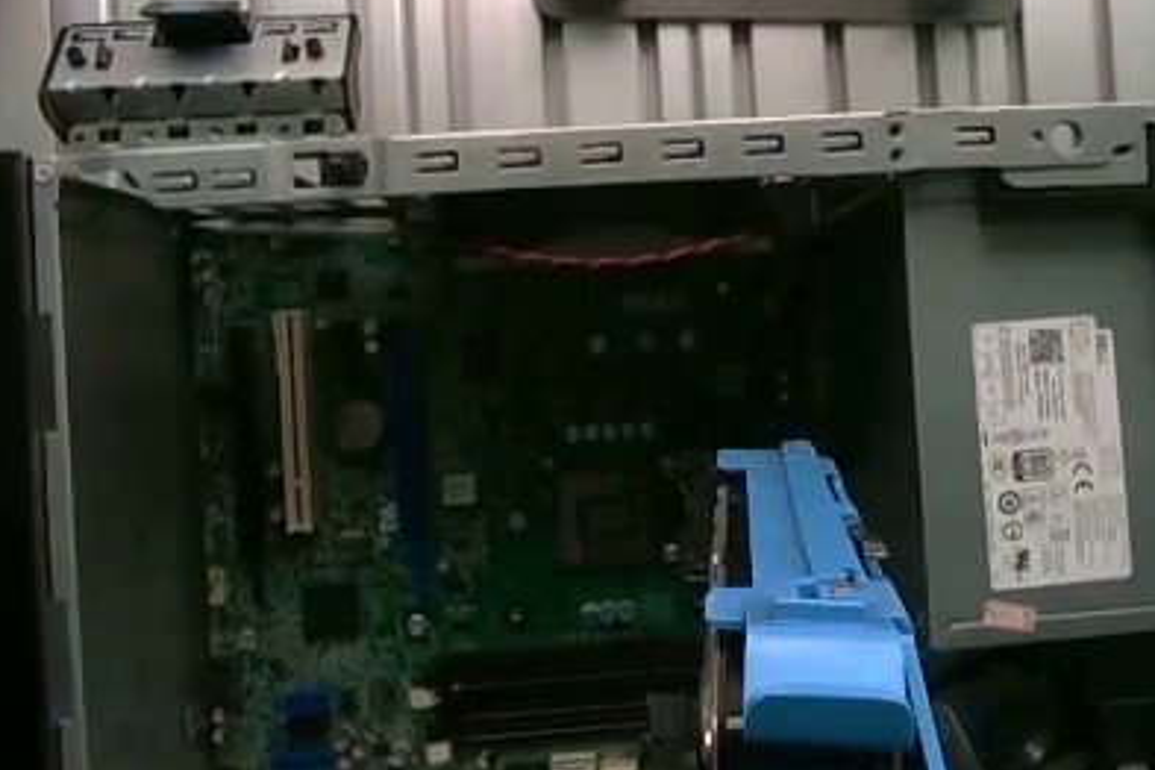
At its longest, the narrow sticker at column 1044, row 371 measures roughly 7.7 centimeters.
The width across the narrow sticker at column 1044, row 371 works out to 4.1 centimeters.
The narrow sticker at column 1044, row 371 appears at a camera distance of 34.1 centimeters.
